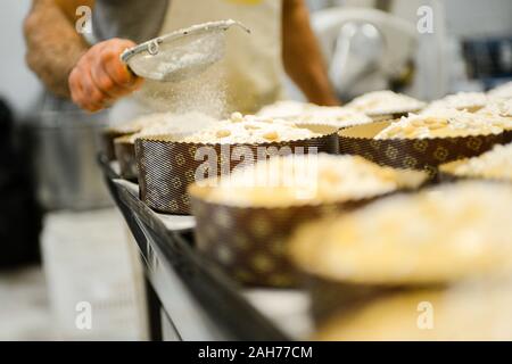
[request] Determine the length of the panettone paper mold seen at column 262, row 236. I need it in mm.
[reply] Around 201mm.
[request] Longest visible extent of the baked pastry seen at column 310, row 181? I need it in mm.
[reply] Around 204mm.
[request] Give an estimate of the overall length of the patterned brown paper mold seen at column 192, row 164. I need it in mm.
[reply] Around 220mm.
